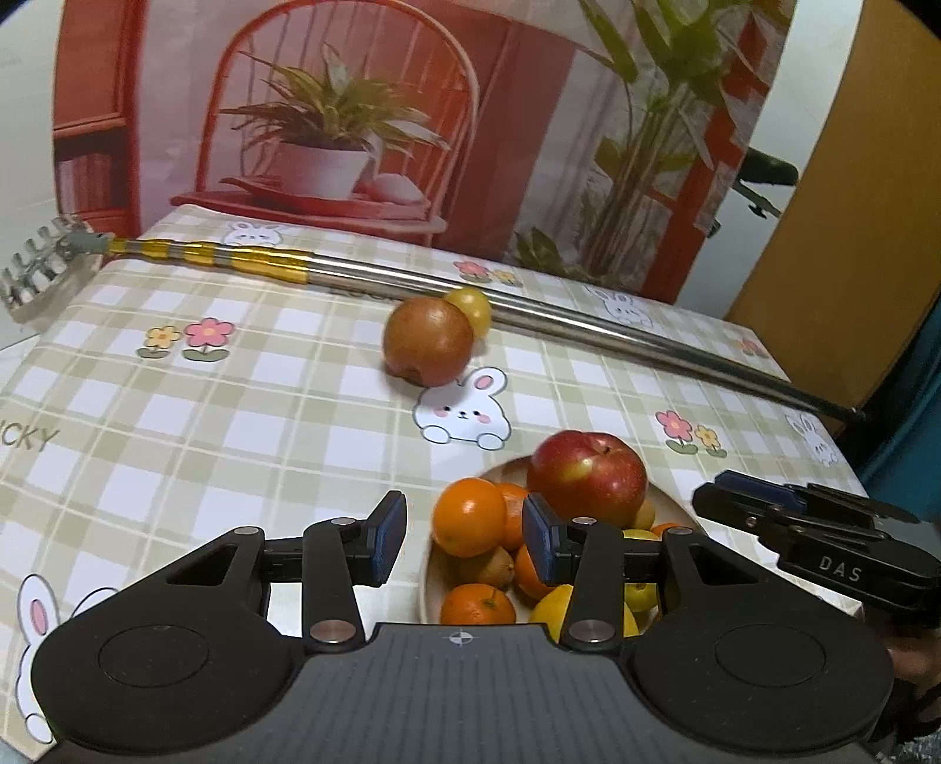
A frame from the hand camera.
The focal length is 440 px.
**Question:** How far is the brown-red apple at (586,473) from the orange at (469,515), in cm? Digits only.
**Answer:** 7.0

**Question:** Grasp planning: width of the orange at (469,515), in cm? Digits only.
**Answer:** 3.3

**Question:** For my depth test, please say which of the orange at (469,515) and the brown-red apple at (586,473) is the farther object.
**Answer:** brown-red apple

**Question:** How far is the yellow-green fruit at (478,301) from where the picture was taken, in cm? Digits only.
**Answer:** 35.5

